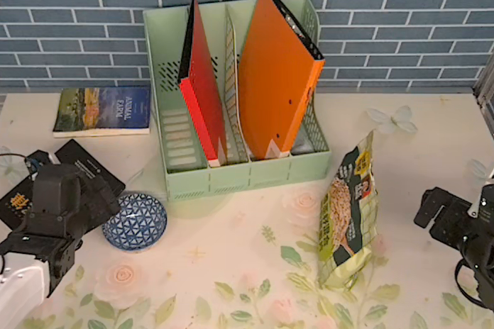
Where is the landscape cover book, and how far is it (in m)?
(81, 111), 1.180 m
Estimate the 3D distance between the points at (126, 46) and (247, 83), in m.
0.29
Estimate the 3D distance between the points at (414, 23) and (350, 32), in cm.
13.5
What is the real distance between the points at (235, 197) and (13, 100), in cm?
58.5
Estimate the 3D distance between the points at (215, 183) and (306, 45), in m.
0.32
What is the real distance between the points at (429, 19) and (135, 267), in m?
0.79
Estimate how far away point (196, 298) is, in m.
0.91
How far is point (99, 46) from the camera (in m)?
1.17
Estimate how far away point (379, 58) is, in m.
1.21
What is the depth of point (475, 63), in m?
1.22
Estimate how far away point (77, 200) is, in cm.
71.2
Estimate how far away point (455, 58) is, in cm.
120.7
